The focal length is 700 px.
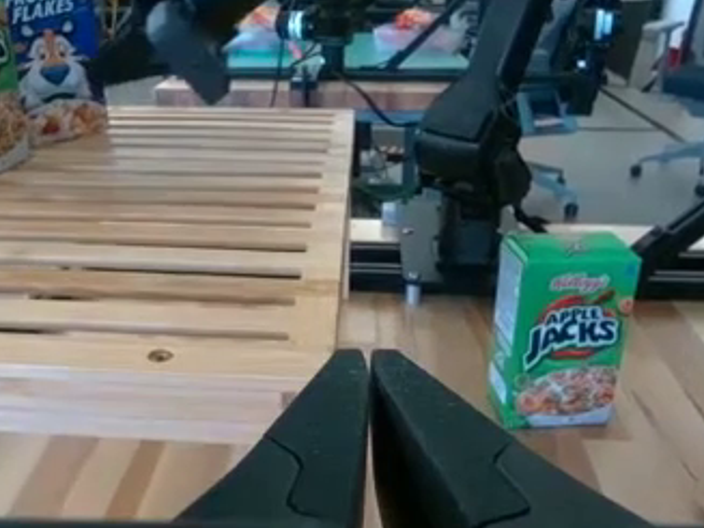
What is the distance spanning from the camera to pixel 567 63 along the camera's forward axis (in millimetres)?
1611

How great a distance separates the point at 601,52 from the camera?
160.9 cm

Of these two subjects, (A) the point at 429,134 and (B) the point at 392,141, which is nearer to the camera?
(A) the point at 429,134

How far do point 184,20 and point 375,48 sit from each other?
1667mm

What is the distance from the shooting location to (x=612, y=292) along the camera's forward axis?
1.424ft

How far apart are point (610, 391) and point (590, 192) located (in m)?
3.190

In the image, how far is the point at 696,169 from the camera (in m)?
3.835

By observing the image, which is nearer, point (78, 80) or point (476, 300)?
point (78, 80)

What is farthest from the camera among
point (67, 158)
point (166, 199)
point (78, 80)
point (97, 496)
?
point (78, 80)

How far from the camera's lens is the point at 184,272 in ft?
0.935

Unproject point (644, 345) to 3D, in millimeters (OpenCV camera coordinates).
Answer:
(233, 65, 571)

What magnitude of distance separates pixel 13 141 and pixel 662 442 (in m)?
0.449

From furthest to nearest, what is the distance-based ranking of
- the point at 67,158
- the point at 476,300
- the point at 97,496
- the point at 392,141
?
the point at 392,141 → the point at 476,300 → the point at 67,158 → the point at 97,496

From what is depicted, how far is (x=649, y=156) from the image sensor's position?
389.5 centimetres

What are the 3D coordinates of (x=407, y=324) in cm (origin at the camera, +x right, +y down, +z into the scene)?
(4.6, 5.1, 59.5)

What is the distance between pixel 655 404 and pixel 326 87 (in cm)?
126.9

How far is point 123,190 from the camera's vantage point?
0.375 meters

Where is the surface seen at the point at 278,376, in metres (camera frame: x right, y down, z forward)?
(-0.023, 0.035, 0.218)

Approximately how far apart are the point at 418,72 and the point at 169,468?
146.2 cm

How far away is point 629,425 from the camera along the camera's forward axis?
1.558ft

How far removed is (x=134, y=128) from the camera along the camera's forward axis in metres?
0.504

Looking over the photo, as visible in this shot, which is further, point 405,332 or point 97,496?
point 405,332
